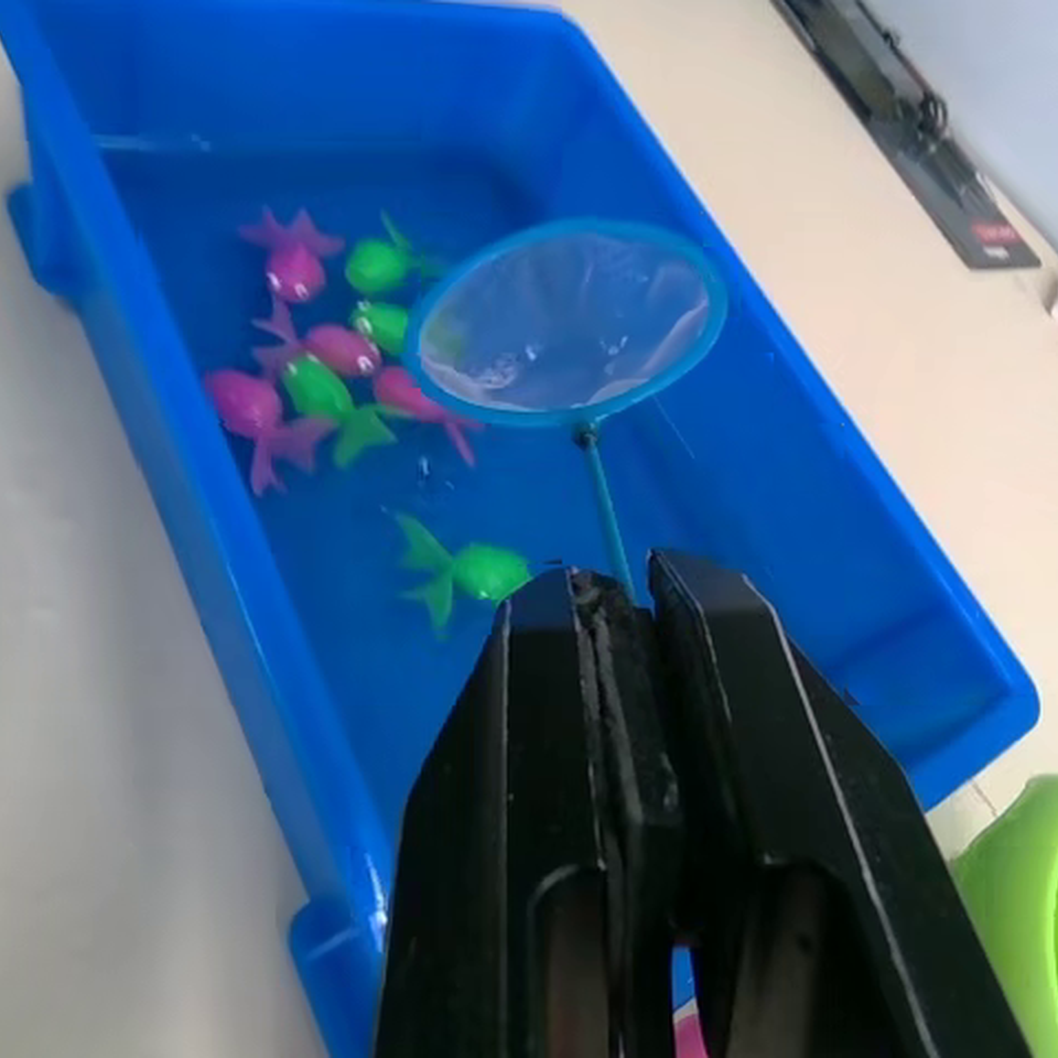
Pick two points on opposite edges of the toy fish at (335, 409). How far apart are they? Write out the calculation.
Actual span: about 3.3 cm
Opposite edges: (297, 358), (365, 450)
Span in the image = sqrt((365 - 297)^2 + (450 - 358)^2) = 114 px
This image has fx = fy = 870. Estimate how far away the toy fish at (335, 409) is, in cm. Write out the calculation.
Distance from the camera = focal length * actual span / span in the image = 870 * 3.3 / 114 = 25.2 cm
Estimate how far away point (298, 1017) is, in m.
0.198
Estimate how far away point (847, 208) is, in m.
0.518
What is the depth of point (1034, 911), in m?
0.195
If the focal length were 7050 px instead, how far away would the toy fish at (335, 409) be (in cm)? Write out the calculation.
Distance from the camera = focal length * actual span / span in the image = 7050 * 3.3 / 114 = 204.1 cm
